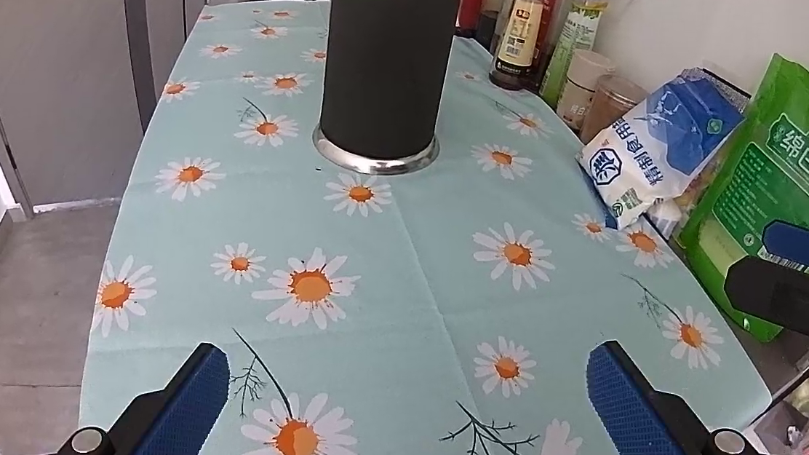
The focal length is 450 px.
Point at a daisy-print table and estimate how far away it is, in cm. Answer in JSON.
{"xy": [409, 275], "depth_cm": 30.7}
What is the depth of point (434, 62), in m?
0.347
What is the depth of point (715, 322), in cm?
30.8
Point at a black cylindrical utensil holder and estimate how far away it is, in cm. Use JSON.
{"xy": [384, 71], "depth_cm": 33.5}
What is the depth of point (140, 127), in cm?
133.7
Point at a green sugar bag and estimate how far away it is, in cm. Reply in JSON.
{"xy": [795, 188], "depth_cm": 26.2}
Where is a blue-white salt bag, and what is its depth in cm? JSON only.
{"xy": [657, 151], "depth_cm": 38.6}
